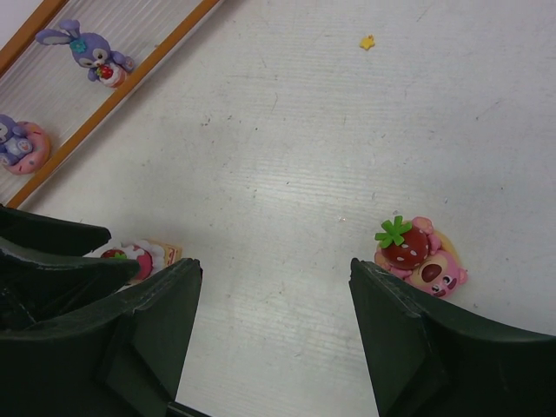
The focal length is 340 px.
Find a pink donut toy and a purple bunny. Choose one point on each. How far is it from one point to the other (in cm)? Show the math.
Pink donut toy: pixel (37, 136), depth ≈ 37.7 cm
Purple bunny: pixel (91, 51), depth ≈ 33.1 cm
Offset across the image ≈ 11.3 cm
Depth offset = 37.7 − 33.1 = 4.6 cm
Total distance = √(offset across the image² + depth offset²) = √(11.3² + 4.6²) = 12.2 cm
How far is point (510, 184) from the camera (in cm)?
25.0
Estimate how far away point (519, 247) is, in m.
0.24
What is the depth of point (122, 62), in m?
0.35
